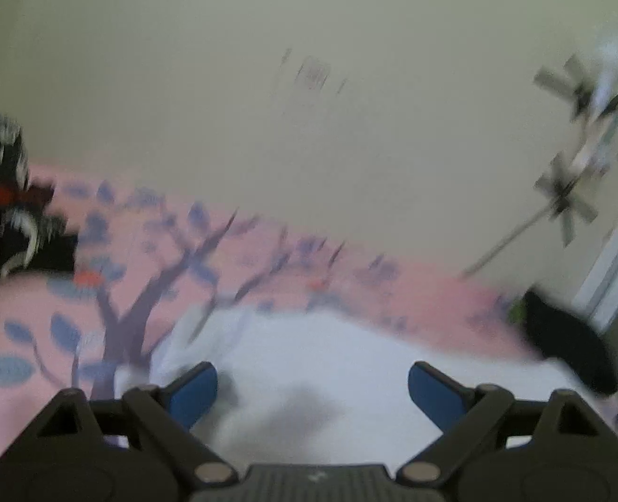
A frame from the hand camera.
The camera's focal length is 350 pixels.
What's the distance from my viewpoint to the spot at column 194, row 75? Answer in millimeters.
approx. 367 millimeters

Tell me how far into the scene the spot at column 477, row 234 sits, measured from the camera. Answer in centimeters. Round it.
approx. 54 centimeters

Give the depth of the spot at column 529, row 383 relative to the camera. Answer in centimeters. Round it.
approx. 28 centimeters

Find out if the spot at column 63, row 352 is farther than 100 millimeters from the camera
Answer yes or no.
yes

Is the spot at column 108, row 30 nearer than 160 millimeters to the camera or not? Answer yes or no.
no

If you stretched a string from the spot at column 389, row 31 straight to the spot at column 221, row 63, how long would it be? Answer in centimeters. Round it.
approx. 21 centimeters

